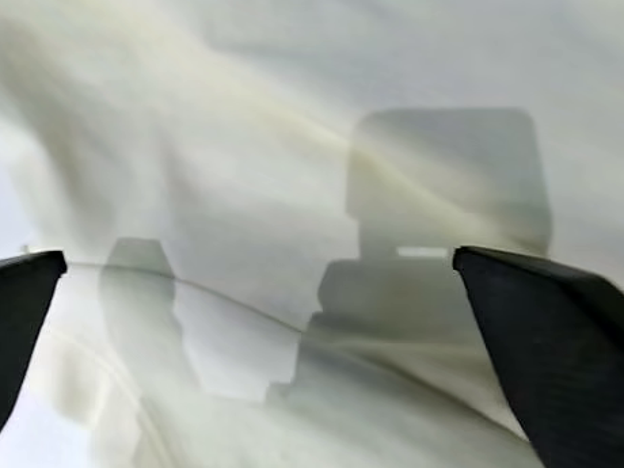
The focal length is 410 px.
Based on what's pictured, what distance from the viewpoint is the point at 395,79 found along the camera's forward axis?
12.7cm

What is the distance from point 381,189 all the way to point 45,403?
11.9cm

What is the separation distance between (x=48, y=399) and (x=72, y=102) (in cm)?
9.5

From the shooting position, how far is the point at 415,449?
102 mm

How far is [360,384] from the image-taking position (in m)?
0.111

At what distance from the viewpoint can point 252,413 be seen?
112 millimetres

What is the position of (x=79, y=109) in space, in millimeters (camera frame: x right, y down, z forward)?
(-77, -41, 135)

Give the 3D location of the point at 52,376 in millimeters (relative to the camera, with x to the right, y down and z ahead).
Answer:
(-79, 43, 119)

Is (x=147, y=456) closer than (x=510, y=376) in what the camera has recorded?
No

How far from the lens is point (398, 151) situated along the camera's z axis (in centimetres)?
12.2

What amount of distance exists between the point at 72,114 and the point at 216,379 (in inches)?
3.87

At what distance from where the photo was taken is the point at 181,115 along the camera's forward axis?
13.1 cm

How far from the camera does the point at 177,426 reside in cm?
11.2

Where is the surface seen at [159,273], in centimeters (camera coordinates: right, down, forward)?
(-4.7, 1.2, 12.5)

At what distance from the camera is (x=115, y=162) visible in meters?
0.130

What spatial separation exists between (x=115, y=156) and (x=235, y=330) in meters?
0.068

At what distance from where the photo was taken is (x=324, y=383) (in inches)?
4.41

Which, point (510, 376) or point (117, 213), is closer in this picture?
point (510, 376)

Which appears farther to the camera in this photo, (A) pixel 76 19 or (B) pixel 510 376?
(A) pixel 76 19

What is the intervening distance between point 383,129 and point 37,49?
0.120m

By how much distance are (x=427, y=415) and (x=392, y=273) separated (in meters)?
0.038
